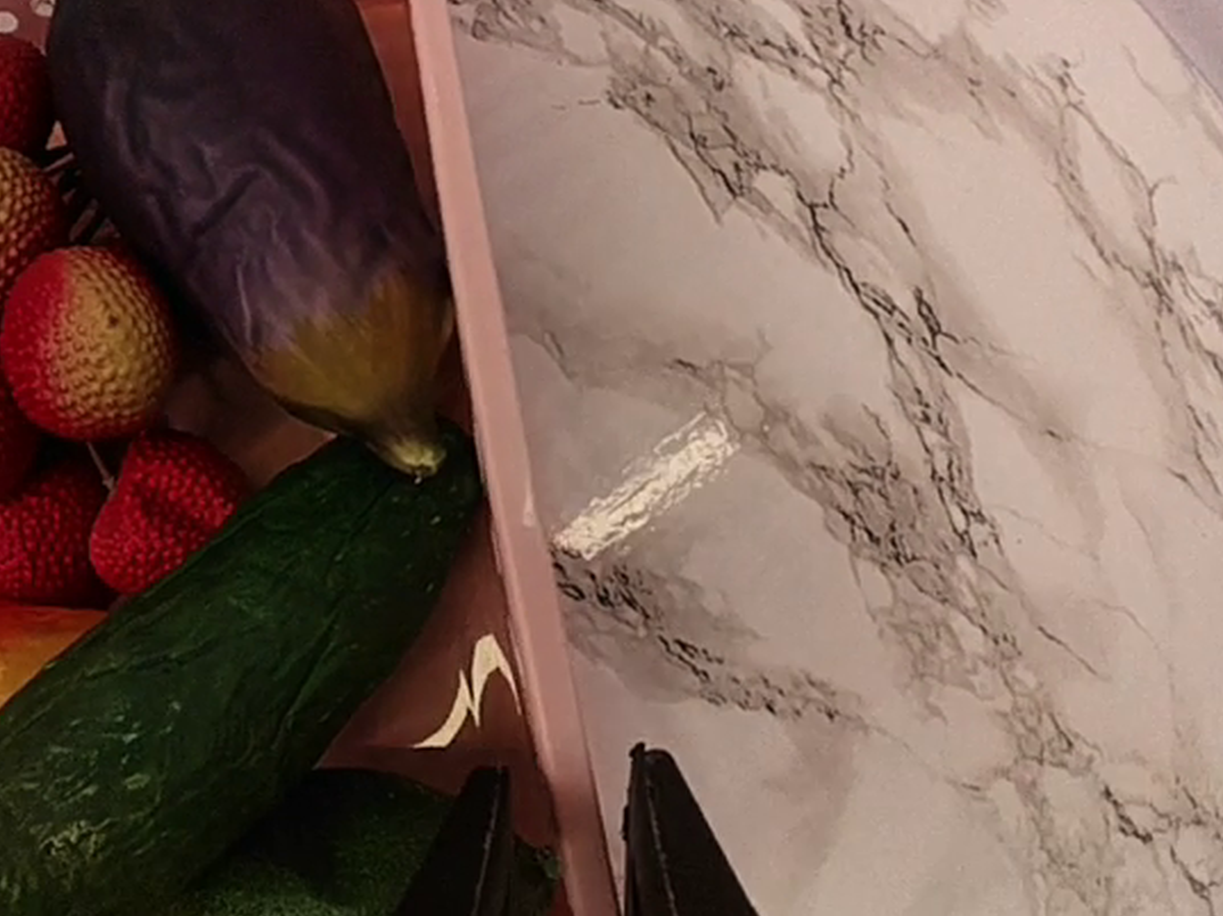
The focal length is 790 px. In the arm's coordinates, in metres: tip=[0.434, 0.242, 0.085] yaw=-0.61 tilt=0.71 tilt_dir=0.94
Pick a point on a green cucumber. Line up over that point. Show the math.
Green cucumber: at (319, 878)
Going straight down, the gripper lands at: (559, 796)
Offset right in the picture ≈ -0.037 m
Offset up in the picture ≈ -0.019 m
Picture right, in the arm's axes = (cos(yaw), sin(yaw)) = (cos(-0.61), sin(-0.61)) = (0.820, -0.573)
Picture up, in the arm's axes = (-sin(yaw), cos(yaw)) = (0.573, 0.820)
Move = offset right · picture right + offset up · picture up = -0.037 · (0.820, -0.573) + (-0.019) · (0.573, 0.820) = (-0.041, 0.006) m
Target = tip + move = (0.434, 0.242) + (-0.041, 0.006) = (0.393, 0.248) m
Length of the move = √((-0.041)² + 0.006²) = 0.041 m
Lined up before the move (within 0.02 m)? 0.041 ≥ 0.02, so no
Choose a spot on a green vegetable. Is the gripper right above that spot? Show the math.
Green vegetable: at (151, 746)
Going straight down, the gripper lands at: (559, 796)
Offset right in the picture ≈ -0.058 m
Offset up in the picture ≈ 0.004 m
Picture right, in the arm's axes = (cos(yaw), sin(yaw)) = (cos(-0.61), sin(-0.61)) = (0.820, -0.573)
Picture up, in the arm's axes = (-sin(yaw), cos(yaw)) = (0.573, 0.820)
Move = offset right · picture right + offset up · picture up = -0.058 · (0.820, -0.573) + 0.004 · (0.573, 0.820) = (-0.045, 0.037) m
Target = tip + move = (0.434, 0.242) + (-0.045, 0.037) = (0.389, 0.279) m
Length of the move = √((-0.045)² + 0.037²) = 0.058 m
Lined up (within 0.02 m)? 0.058 ≥ 0.02, so no
